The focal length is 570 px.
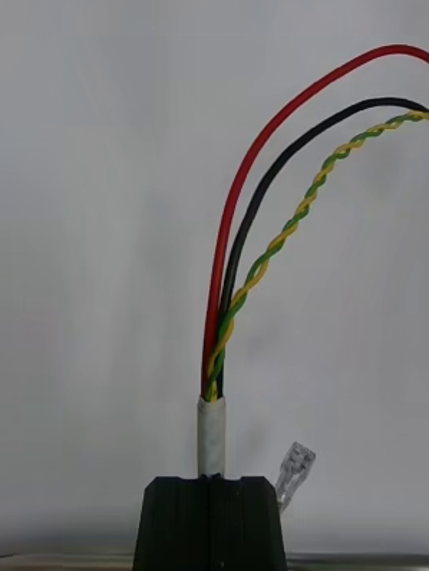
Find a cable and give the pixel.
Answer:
(297, 220)

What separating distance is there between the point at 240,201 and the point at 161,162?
27 mm

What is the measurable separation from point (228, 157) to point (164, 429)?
9.6 centimetres

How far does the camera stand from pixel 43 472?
0.203 meters

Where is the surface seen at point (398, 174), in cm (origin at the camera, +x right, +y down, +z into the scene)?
(5.6, -3.4, 17.1)

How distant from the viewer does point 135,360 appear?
0.189m

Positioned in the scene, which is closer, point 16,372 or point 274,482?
point 16,372

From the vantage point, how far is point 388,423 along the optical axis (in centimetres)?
20.5

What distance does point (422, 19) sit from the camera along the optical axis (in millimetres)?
154

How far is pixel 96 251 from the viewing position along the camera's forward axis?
174mm

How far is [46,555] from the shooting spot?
0.697 feet

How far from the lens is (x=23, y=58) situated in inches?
5.96

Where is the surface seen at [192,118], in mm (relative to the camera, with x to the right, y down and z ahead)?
(-6, -49, 161)

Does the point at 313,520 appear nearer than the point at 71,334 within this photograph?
No

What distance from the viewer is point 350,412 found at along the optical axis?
0.202 meters

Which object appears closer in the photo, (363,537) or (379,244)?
(379,244)

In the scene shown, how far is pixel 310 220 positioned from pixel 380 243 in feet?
0.080

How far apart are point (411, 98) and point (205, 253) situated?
0.077 m
